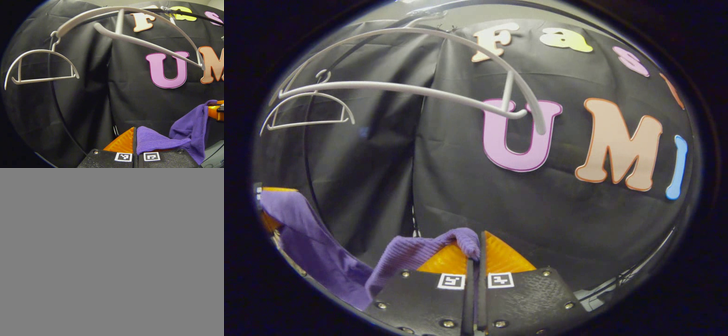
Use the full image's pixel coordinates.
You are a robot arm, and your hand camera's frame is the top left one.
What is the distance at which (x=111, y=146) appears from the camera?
0.084m

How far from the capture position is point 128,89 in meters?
0.679

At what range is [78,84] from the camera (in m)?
0.543

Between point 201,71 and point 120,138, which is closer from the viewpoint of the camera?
point 120,138

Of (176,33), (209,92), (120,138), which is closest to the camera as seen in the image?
(120,138)

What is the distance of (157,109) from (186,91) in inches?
9.56

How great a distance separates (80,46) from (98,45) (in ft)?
0.549

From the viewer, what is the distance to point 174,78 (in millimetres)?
485

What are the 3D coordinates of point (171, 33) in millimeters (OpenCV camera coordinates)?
(380, -413, 463)

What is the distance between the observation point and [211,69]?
319 millimetres

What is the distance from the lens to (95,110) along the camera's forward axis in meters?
0.613

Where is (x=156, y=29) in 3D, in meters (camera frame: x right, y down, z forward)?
(0.297, -0.465, 0.522)

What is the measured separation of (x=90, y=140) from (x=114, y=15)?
0.723 meters

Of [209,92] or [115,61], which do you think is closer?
[209,92]

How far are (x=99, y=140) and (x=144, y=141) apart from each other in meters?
0.629

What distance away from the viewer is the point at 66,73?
49.4 centimetres

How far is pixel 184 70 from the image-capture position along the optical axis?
0.437 m

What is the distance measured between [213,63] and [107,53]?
2.605 feet

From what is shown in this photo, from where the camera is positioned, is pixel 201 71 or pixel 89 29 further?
pixel 89 29

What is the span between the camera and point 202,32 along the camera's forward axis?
311mm

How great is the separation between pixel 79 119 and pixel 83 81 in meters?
0.268

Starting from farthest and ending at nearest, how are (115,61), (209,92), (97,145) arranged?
1. (115,61)
2. (97,145)
3. (209,92)

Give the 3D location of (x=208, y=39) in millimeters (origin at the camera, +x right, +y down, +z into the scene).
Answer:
(599, -360, 291)
